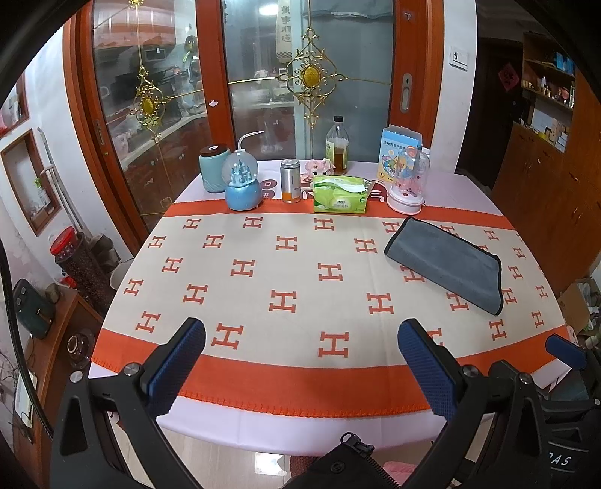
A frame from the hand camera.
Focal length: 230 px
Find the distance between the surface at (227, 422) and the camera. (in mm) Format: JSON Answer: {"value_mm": 253}
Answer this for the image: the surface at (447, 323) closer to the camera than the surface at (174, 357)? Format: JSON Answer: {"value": false}
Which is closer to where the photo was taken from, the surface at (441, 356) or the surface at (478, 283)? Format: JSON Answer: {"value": "surface at (441, 356)"}
